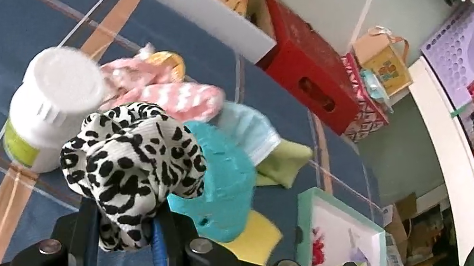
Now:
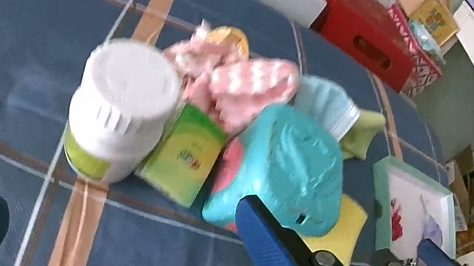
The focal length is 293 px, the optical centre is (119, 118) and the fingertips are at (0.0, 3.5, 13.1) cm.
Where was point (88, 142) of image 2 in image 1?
[23, 130]
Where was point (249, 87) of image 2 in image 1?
[175, 104]
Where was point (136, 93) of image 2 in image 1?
[67, 91]
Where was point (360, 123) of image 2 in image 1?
[283, 151]
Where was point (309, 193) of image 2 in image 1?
[214, 200]
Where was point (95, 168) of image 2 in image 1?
[27, 155]
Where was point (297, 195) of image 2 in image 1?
[202, 200]
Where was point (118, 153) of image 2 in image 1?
[46, 141]
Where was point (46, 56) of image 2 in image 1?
[1, 53]
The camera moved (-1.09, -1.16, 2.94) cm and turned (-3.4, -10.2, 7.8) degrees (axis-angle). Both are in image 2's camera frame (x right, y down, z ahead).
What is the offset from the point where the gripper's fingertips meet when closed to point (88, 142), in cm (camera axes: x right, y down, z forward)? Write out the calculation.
Match in image 1: (23, 130)
Lens distortion: small
Corrected for the turn = (23, 130) rotated by (3.4, 10.2, -7.8) degrees = (79, 121)
Parallax in y = 121 − 142 = -21 px
Pixels from centre = 121 − 118 = 3 px
Depth = (focal length × move down − pixels from centre × move ahead) ÷ parallax = (293 × (-1.16) − 3 × 2.94) ÷ (-21) = (-339.88 − 8.82) ÷ (-21) = -348.7 ÷ (-21) = 16.6 cm
Right of the camera = (x − centre x) × depth ÷ focal length = (88 − 119) × 16.6 ÷ 293 = -1.8 cm
Down from the camera = (y − centre y) × depth ÷ focal length = (142 − 118) × 16.6 ÷ 293 = 1.4 cm
Offset = (right, down, depth) − fingertips = (-1.8, 1.4, 16.6) − (0.0, 3.5, 13.1) = (-1.8, -2.1, 3.5) cm
Between the fingers? no
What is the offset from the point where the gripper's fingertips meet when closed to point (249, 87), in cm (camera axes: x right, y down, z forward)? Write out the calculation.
Match in image 1: (175, 104)
Lens distortion: too large to triangulate
Depth ≈ 20.2 cm
Right of the camera ≈ 9.7 cm
Down from the camera ≈ -2.3 cm
Offset = (right, down, depth) − fingertips = (9.7, -2.3, 20.2) − (0.0, 3.5, 13.1) = (9.7, -5.8, 7.1) cm
Between the fingers? no
